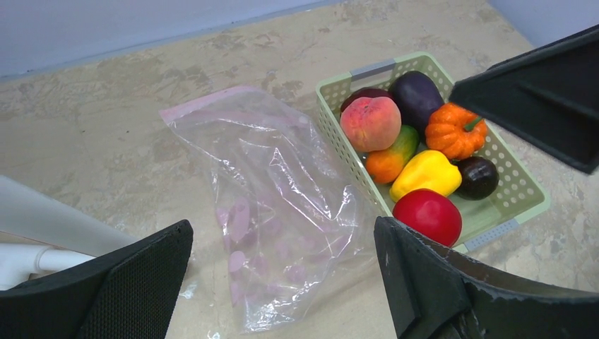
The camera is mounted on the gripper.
If the right half of the photo were blacked out, could you still see the part of the pale green basket at pixel (494, 215)? no
Hooking the pale green basket at pixel (494, 215) and towing it leftward across the picture would take it which way, away from the centre or toward the centre? toward the centre
